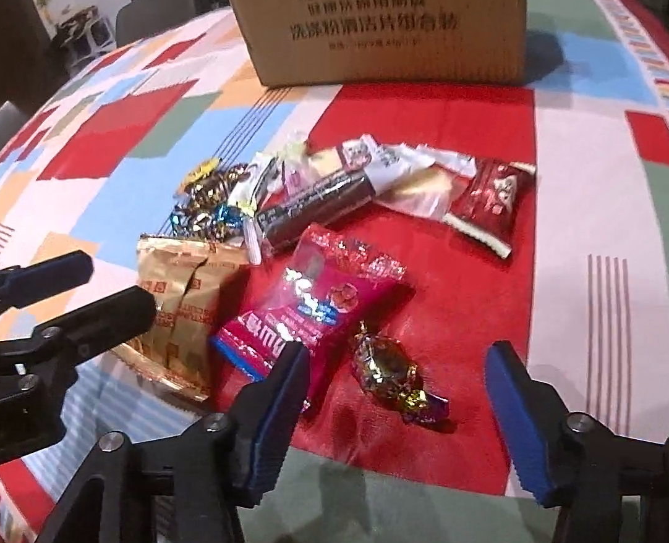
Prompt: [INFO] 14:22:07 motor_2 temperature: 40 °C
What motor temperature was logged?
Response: 40 °C

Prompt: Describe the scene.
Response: A group of wrapped snacks and sweets lies on a colourful tablecloth, mostly over a red patch. A cardboard box with printed writing stands behind them. Dark gripper fingers reach in from the left and the bottom of the view.

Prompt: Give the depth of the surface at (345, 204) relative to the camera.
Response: 7.6 inches

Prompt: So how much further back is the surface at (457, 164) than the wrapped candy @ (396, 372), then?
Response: 2.7 inches

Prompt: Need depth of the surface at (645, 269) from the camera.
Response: 5.4 inches

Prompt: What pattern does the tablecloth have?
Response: It has a patchwork of coloured blocks, with thin stripes in places.

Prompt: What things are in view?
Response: There are assorted wrapped snacks and sweets, a cardboard box, a patterned tablecloth and dark gripper fingers.

